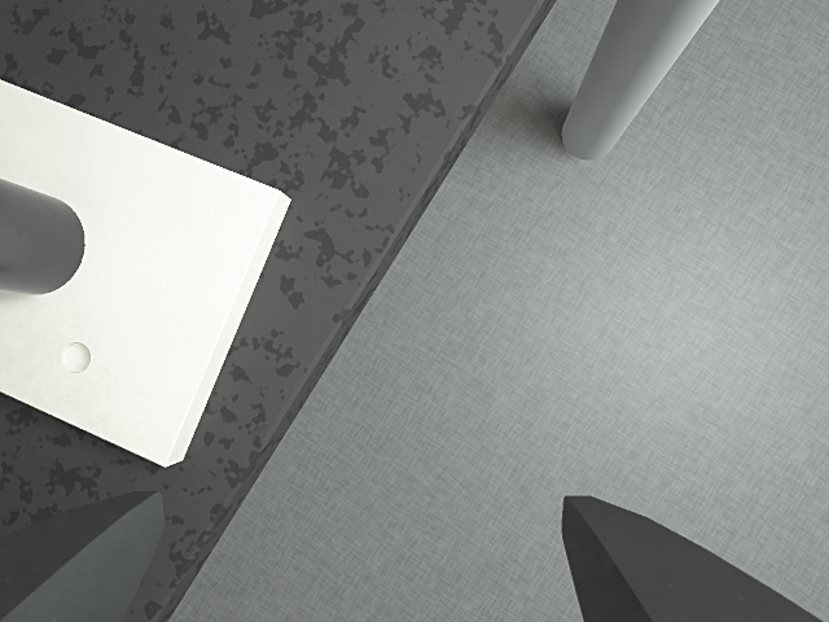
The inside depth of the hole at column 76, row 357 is 4 millimetres.
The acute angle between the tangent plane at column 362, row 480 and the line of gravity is 90 deg.
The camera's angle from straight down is 6 deg.
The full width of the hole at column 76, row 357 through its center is 13 millimetres.
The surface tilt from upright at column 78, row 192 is 90 deg.
